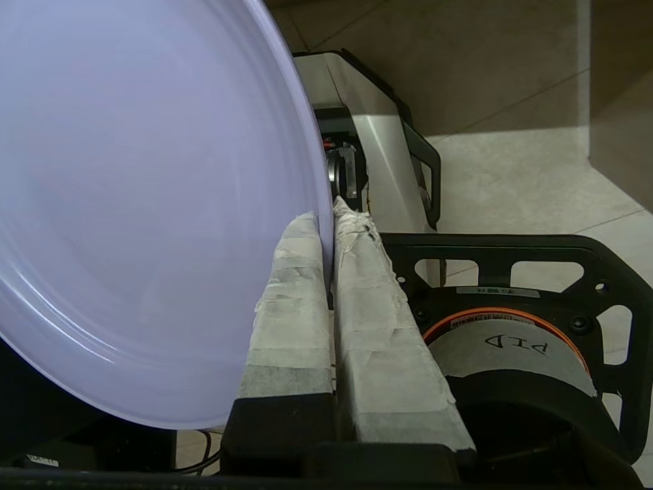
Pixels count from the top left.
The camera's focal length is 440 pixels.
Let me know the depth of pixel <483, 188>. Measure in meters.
~0.965 m.
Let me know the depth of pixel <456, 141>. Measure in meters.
~0.941 m.
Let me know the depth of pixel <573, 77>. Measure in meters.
~0.837 m.
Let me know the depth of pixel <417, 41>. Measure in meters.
~0.887 m.
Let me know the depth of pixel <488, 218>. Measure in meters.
~0.988 m.
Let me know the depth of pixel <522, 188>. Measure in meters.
~0.944 m.
